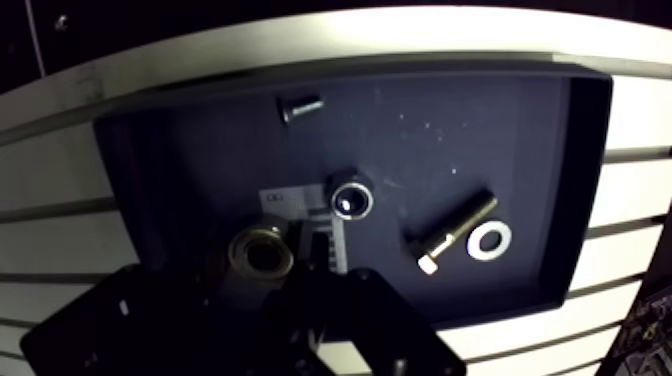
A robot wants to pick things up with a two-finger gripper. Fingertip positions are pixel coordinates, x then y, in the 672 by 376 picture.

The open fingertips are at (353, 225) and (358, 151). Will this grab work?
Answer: Yes

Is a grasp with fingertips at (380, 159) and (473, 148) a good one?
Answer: No

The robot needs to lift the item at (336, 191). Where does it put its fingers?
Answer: [[303, 196], [398, 184]]

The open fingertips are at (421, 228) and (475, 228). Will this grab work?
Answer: No

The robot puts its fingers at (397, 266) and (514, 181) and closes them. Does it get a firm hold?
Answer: Yes

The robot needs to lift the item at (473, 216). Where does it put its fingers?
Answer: [[438, 203], [466, 246]]

